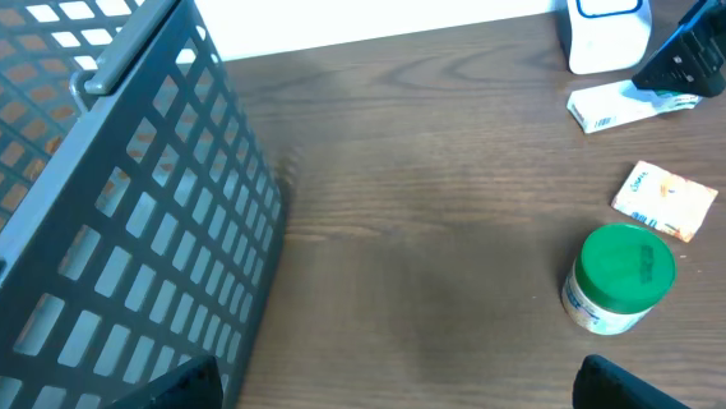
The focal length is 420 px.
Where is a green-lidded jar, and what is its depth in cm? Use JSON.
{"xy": [619, 280], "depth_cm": 29.6}
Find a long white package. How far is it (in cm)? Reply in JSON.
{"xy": [605, 106], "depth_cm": 47.1}
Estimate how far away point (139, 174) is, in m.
0.234
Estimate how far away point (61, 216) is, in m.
0.180
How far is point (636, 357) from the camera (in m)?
0.351
